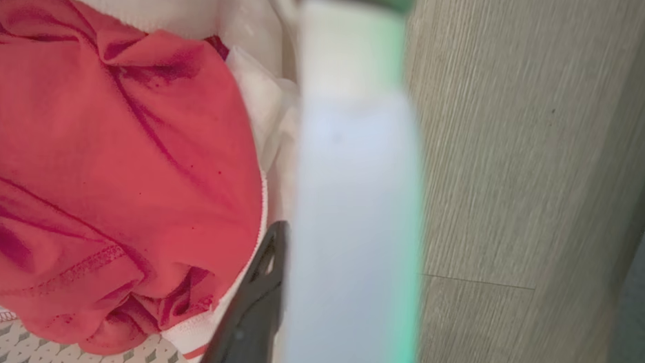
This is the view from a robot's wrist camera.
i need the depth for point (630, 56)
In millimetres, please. 250 mm.
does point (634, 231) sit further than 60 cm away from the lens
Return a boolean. False
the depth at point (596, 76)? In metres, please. 0.256 m.
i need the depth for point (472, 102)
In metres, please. 0.265 m.
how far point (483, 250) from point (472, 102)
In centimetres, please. 13.0 cm.
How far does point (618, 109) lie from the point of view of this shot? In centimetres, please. 26.1 cm.
